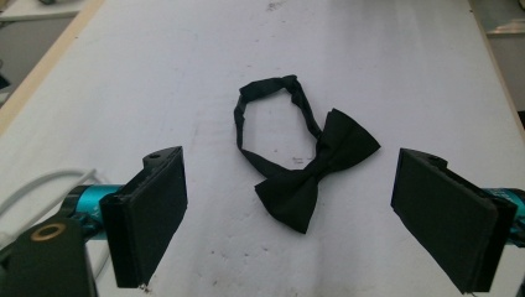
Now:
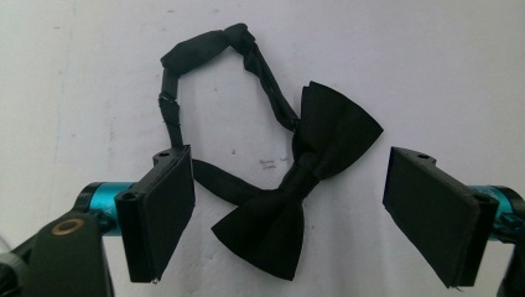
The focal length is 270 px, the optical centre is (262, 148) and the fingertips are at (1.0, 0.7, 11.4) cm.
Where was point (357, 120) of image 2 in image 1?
[361, 135]
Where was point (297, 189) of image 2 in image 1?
[315, 171]
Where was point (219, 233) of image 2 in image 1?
[258, 191]
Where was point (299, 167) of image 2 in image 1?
[318, 158]
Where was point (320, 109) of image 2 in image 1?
[336, 125]
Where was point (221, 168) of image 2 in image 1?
[265, 158]
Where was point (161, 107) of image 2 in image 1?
[234, 115]
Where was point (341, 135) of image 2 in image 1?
[349, 142]
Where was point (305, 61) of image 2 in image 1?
[333, 101]
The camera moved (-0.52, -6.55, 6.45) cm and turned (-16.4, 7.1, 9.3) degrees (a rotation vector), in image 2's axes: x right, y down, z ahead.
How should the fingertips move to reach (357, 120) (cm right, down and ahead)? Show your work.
Match in image 1: (361, 135)
Lens distortion: small
Corrected for the turn = (361, 135) rotated by (16.4, -7.1, -9.3) degrees = (320, 42)
Shift in y = 42 - 120 = -78 px
Pixels from centre = 42 - 148 = -106 px
Depth = (focal length * move down - pixels from centre * move ahead) / shift = (270 * (-6.55) - (-106) * 6.45) / (-78) = (-1768.5 - (-683.7)) / (-78) = -1084.8 / (-78) = 13.9 cm
Right of the camera = (x - centre x) * depth / focal length = (357 - 262) * 13.9 / 270 = 4.9 cm
Down from the camera = (y - centre y) * depth / focal length = (120 - 148) * 13.9 / 270 = -1.4 cm
From the fingertips = (right, down, depth) - fingertips = (4.9, -1.4, 13.9) - (1.0, 0.7, 11.4) = (3.9, -2.1, 2.5) cm
Between the fingers? no
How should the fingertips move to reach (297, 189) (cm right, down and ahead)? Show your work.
Match in image 1: (315, 171)
Lens distortion: small
Corrected for the turn = (315, 171) rotated by (16.4, -7.1, -9.3) degrees = (278, 87)
Shift in y = 87 - 189 = -102 px
Pixels from centre = 87 - 148 = -61 px
Depth = (focal length * move down - pixels from centre * move ahead) / shift = (270 * (-6.55) - (-61) * 6.45) / (-102) = (-1768.5 - (-393.45)) / (-102) = -1375.05 / (-102) = 13.5 cm
Right of the camera = (x - centre x) * depth / focal length = (297 - 262) * 13.5 / 270 = 1.8 cm
Down from the camera = (y - centre y) * depth / focal length = (189 - 148) * 13.5 / 270 = 2.0 cm
From the fingertips = (right, down, depth) - fingertips = (1.8, 2.0, 13.5) - (1.0, 0.7, 11.4) = (0.8, 1.3, 2.1) cm
Between the fingers? no
